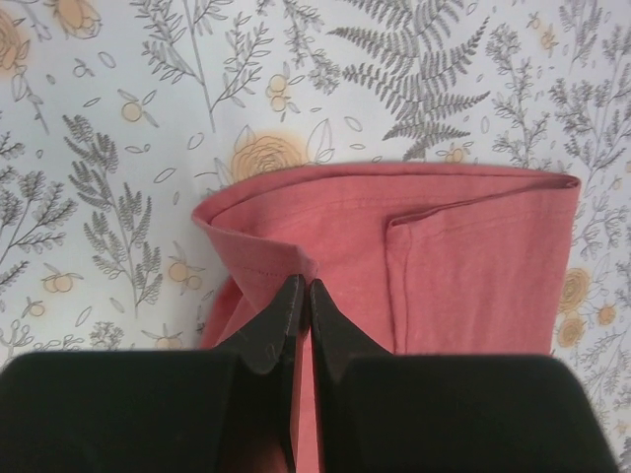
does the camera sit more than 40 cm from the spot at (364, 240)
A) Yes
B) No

B) No

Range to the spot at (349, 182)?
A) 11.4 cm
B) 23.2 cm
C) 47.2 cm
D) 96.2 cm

B) 23.2 cm

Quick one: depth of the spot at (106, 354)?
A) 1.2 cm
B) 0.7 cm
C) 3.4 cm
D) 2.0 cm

C) 3.4 cm

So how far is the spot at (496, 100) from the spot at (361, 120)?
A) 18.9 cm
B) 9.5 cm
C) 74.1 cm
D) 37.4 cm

B) 9.5 cm

